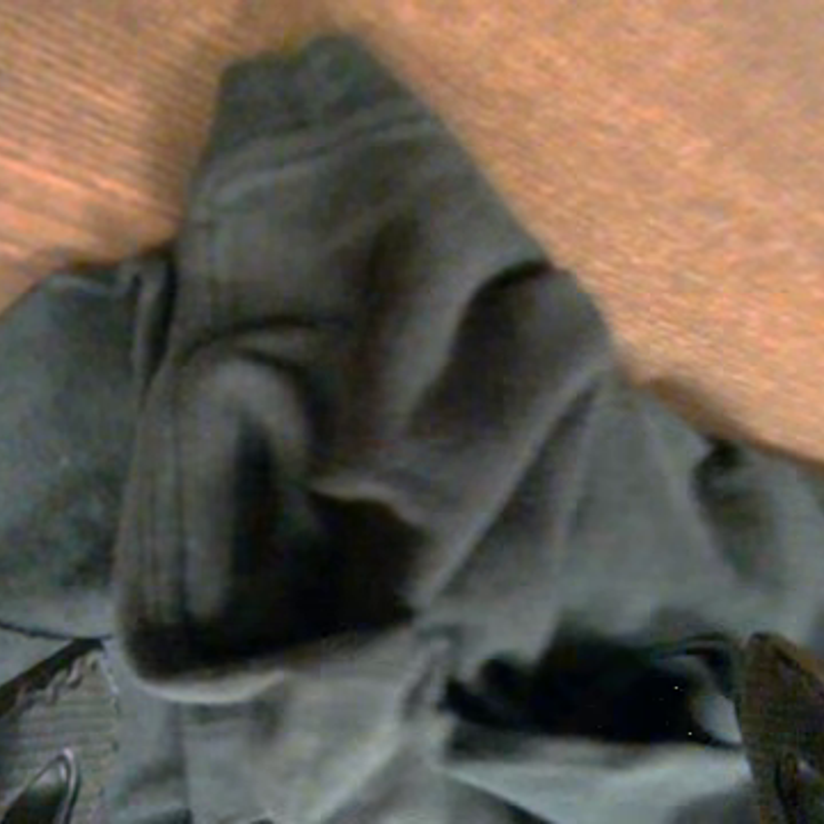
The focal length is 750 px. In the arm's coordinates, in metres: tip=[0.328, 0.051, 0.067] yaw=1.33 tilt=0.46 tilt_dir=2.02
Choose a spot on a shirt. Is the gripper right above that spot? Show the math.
Shirt: pixel (362, 461)
Going straight down, the gripper lands at: (319, 527)
Gap right in the image ≈ 0.008 m
Gap up in the image ≈ 0.014 m
Image right, in the arm's axes = (cos(yaw), sin(yaw)) = (cos(1.33), sin(1.33)) = (0.238, 0.971)
Image up, in the arm's axes = (-sin(yaw), cos(yaw)) = (-0.971, 0.238)
Move = gap right × image right + gap up × image up = 0.008 × (0.238, 0.971) + 0.014 × (-0.971, 0.238) = (-0.012, 0.011) m
Goal = tip + move = (0.328, 0.051) + (-0.012, 0.011) = (0.316, 0.062) m
Length of the move = √((-0.012)² + 0.011²) = 0.016 m
Lined up (within 0.02 m)? 0.016 < 0.02, so yes
